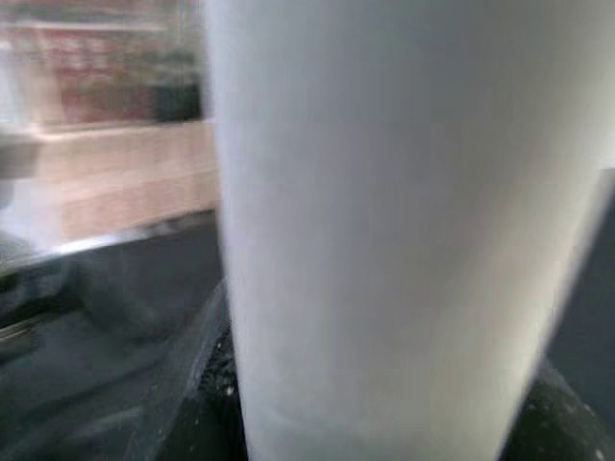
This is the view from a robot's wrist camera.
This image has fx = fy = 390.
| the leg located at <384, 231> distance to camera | 4 cm |
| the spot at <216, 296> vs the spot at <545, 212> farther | the spot at <216, 296> |
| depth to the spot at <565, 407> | 6 cm |
